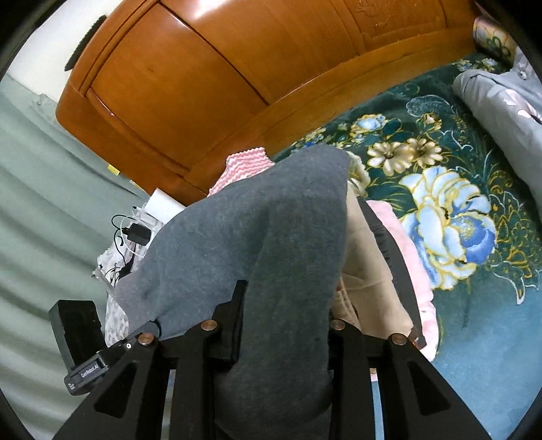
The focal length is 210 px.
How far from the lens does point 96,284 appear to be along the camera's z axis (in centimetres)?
70.2

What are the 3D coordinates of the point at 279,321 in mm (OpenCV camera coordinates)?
(4, 36, 78)

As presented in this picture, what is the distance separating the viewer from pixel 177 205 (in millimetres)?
571

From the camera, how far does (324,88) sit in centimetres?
37.5

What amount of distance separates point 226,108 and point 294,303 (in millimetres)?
445

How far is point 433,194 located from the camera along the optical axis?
24.4 cm

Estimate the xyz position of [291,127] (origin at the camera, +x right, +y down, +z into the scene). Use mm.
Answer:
(50, -253, 458)

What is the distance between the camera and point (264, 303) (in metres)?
0.085

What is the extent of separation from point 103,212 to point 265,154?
809 mm

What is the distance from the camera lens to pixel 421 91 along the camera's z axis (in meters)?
0.302

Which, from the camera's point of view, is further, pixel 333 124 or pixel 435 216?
pixel 333 124

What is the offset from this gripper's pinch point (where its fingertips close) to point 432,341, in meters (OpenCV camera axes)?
(0.167, 0.078, 0.015)

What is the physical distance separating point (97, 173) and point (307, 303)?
2.969 ft

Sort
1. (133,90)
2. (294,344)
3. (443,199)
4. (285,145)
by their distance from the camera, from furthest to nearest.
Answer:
(285,145)
(133,90)
(443,199)
(294,344)

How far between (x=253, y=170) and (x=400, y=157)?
1.073 feet

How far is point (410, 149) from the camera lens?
0.291m

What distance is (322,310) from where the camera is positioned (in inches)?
3.16

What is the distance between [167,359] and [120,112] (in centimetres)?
51.9

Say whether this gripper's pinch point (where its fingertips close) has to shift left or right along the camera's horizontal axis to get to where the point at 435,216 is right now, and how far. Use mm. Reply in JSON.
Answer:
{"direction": "right", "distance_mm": 239}

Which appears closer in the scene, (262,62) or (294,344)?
(294,344)

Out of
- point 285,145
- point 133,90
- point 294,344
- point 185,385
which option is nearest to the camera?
point 185,385

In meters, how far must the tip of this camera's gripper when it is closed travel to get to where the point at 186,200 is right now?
0.555

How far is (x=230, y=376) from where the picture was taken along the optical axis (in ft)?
0.209

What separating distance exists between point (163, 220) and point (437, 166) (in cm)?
68.4

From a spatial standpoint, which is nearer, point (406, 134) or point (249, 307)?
point (249, 307)

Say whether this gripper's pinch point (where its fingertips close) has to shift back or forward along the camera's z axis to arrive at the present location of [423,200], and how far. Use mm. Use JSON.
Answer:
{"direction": "forward", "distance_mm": 122}

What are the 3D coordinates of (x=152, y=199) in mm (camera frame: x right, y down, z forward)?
(-343, -92, 532)
